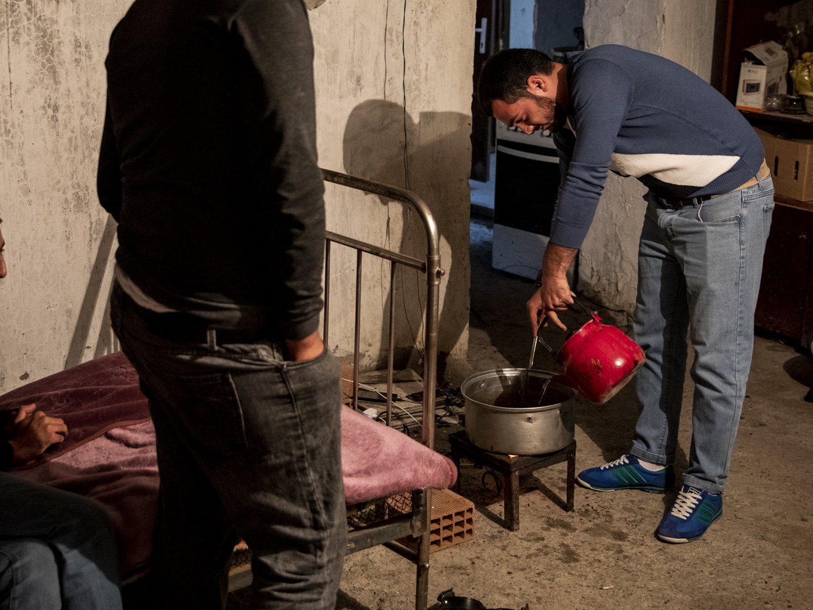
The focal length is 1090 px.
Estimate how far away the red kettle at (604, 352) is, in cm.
352.1
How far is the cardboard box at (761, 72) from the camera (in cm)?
561.3
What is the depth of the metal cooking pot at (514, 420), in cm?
363.1
